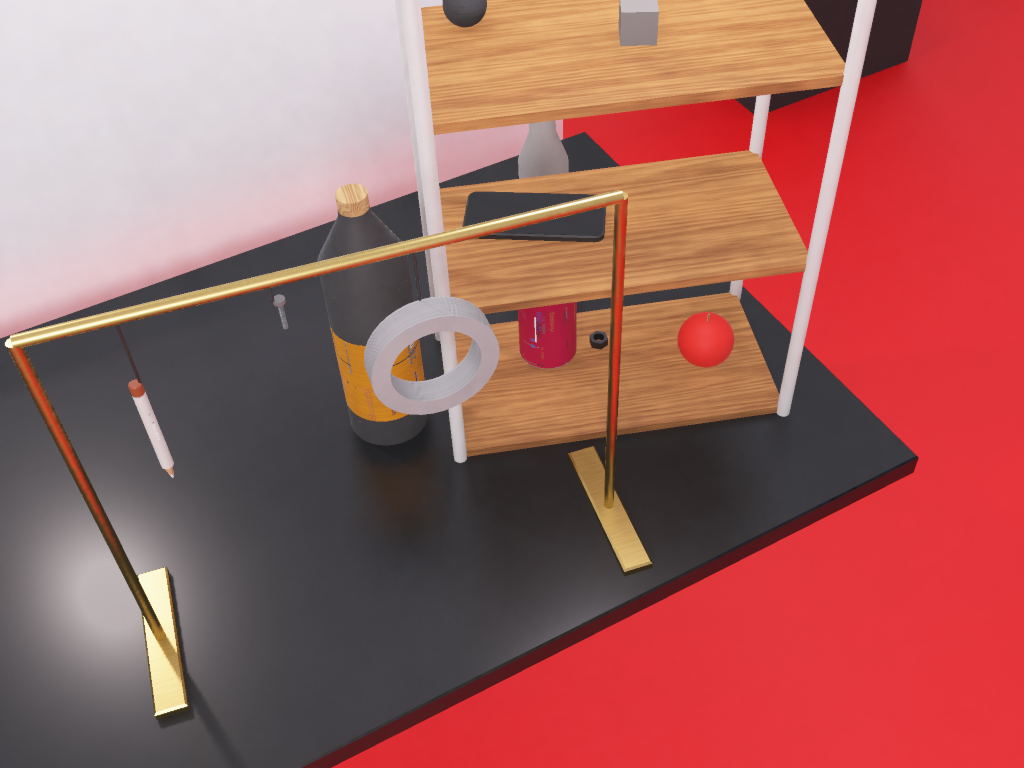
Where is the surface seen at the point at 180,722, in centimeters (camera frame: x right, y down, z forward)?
(-30.2, 30.8, 104.7)

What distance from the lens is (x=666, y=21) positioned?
3.377 feet

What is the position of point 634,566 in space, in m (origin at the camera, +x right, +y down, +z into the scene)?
(0.120, 0.179, 1.129)

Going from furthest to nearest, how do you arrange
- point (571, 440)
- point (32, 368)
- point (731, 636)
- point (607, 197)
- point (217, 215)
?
point (731, 636), point (217, 215), point (571, 440), point (607, 197), point (32, 368)

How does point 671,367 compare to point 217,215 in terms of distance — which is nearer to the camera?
point 671,367

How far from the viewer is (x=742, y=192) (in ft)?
3.91

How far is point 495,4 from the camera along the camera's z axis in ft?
3.48

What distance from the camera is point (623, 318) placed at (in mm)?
1369

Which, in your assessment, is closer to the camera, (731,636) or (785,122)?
(731,636)

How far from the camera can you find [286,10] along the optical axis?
139.4cm

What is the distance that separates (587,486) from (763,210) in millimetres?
335

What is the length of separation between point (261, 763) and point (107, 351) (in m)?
0.58

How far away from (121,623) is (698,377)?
2.175 ft

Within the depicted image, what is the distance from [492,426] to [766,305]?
4.074 feet

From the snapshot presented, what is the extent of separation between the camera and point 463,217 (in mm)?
1180

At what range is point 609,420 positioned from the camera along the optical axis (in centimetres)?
107.8

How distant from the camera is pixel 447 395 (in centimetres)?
95.2
